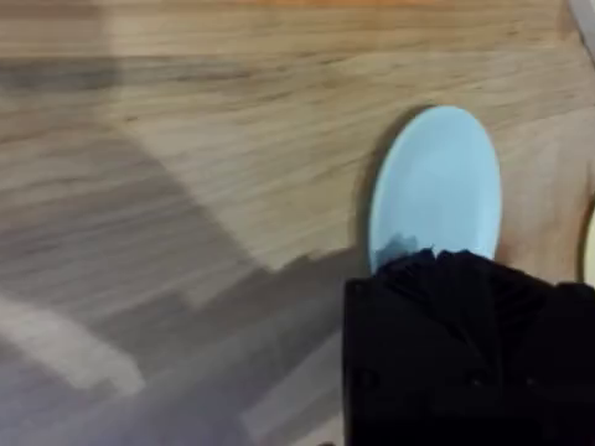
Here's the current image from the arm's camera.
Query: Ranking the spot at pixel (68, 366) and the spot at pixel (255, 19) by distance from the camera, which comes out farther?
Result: the spot at pixel (255, 19)
